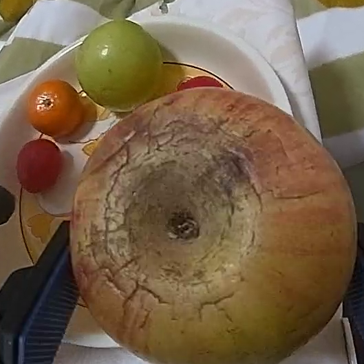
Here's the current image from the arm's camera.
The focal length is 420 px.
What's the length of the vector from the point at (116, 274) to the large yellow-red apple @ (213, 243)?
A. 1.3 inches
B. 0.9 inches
B
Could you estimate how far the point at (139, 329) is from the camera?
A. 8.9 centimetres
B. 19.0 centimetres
A
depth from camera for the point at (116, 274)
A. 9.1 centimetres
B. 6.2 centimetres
A
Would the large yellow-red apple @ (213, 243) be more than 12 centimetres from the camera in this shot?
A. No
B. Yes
A
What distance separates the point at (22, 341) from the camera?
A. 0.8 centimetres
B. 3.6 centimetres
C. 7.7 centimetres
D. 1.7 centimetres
C
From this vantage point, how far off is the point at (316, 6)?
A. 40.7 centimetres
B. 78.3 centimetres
A
